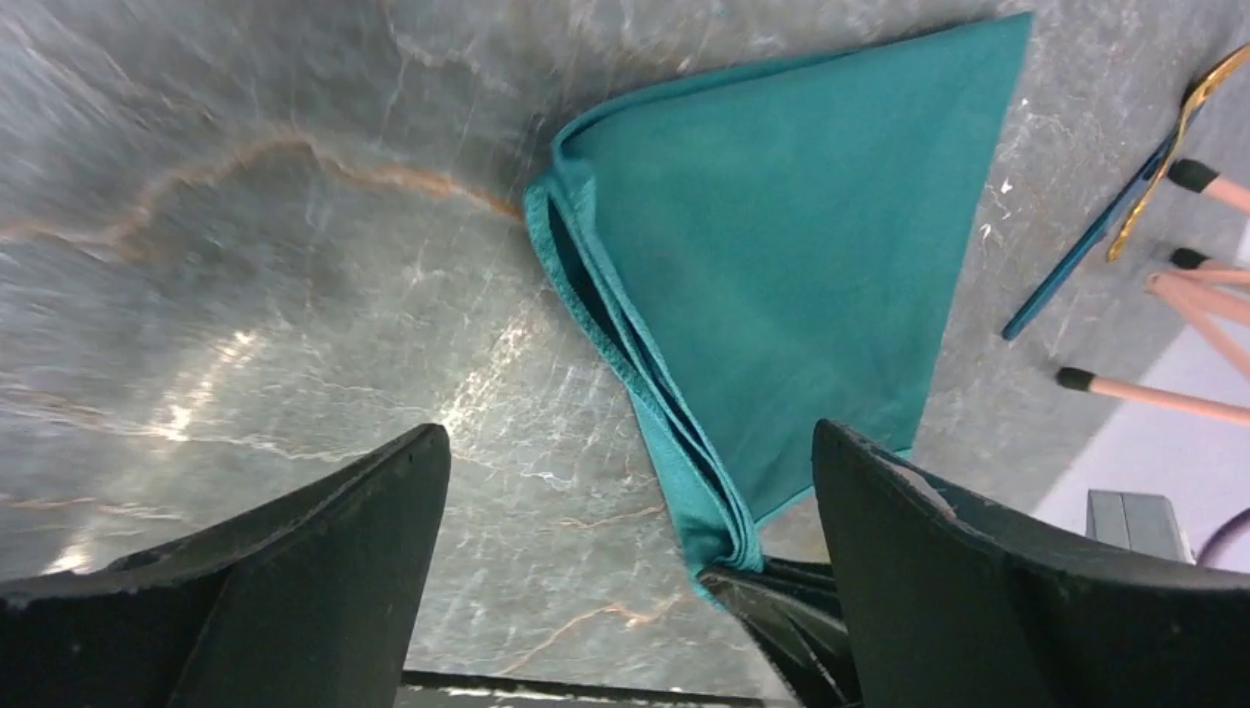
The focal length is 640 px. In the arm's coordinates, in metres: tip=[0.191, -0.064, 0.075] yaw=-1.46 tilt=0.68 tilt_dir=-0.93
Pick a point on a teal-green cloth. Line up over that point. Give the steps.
Teal-green cloth: at (752, 198)
Spot straight below the gripper: (501, 320)
Error right in the picture ≈ 0.095 m
Error up in the picture ≈ 0.023 m
Picture right, in the arm's axes = (cos(yaw), sin(yaw)) = (cos(-1.46), sin(-1.46)) = (0.111, -0.994)
Picture up, in the arm's axes = (-sin(yaw), cos(yaw)) = (0.994, 0.111)
Move = error right × picture right + error up × picture up = 0.095 × (0.111, -0.994) + 0.023 × (0.994, 0.111) = (0.033, -0.092) m
Target = tip + move = (0.191, -0.064) + (0.033, -0.092) = (0.224, -0.156) m
Length of the move = √(0.033² + (-0.092)²) = 0.098 m
Lined up before the move (within 0.02 m)? 0.098 ≥ 0.02, so no
